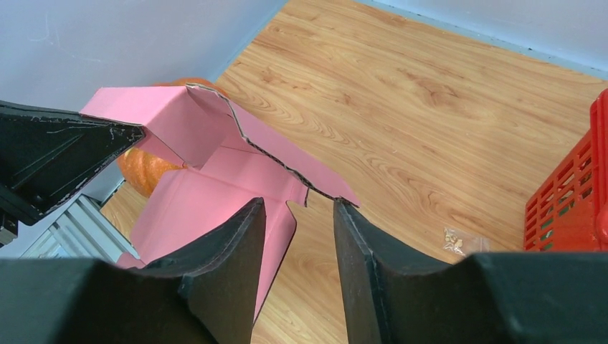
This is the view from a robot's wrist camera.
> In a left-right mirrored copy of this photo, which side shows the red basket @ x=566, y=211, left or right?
left
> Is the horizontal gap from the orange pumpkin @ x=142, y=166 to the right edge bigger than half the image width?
yes
